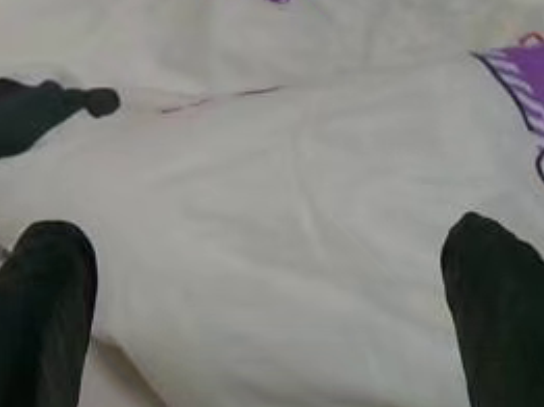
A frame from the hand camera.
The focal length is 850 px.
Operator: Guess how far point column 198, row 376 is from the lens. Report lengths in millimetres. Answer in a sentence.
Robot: In camera coordinates, point column 198, row 376 has a depth of 323 mm.
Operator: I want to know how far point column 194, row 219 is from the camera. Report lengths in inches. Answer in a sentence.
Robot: Seen from the camera, point column 194, row 219 lies at a depth of 13.2 in.
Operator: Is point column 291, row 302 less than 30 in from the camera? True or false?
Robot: True
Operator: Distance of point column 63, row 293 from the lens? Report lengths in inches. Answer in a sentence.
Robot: The range from the camera to point column 63, row 293 is 3.6 in.
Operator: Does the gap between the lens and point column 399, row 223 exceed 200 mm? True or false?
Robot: True
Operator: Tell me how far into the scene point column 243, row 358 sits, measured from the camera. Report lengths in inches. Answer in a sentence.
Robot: Measured from the camera, point column 243, row 358 is 12.4 in away.
